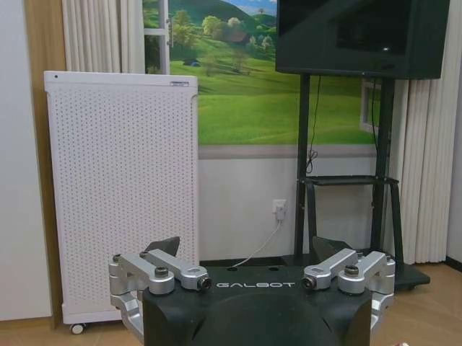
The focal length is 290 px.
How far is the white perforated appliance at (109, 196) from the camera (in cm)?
113.3
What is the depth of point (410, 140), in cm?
169.8
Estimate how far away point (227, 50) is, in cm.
161.5
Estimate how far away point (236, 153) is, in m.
1.711
